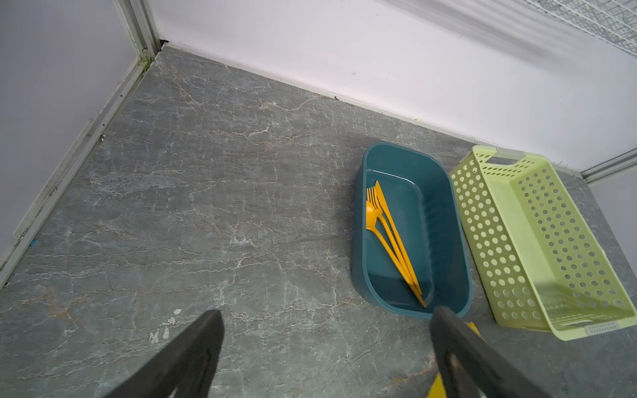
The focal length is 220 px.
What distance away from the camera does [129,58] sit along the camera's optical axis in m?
0.393

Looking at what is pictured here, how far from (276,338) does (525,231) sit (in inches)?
21.10

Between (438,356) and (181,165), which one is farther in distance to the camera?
(181,165)

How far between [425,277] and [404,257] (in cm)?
4.6

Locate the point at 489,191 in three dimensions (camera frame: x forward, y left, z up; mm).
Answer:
(379, -283, 6)

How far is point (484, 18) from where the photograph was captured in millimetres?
386

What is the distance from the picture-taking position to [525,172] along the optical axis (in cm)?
49.8

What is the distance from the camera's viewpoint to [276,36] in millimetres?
422

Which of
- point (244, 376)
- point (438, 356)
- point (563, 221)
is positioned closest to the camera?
point (438, 356)

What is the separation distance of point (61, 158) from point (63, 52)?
126 millimetres

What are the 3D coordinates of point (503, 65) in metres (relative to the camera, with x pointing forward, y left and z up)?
(0.448, -0.363, 0.244)

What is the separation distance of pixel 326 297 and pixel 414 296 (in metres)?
0.140

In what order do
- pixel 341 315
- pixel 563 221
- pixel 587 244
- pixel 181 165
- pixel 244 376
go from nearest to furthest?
1. pixel 244 376
2. pixel 341 315
3. pixel 181 165
4. pixel 587 244
5. pixel 563 221

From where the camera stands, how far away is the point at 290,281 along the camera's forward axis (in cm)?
30.8

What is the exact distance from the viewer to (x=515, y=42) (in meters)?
0.414

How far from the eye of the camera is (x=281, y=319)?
286mm

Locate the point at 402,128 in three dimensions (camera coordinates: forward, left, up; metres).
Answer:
(0.508, -0.182, 0.143)

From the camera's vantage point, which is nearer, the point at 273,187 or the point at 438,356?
the point at 438,356

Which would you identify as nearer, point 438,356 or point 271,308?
point 438,356

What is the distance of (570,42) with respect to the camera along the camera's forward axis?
0.410 metres

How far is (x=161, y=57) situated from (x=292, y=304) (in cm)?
45.5

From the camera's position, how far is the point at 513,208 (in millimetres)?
497

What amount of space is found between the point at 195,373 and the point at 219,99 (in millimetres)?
415
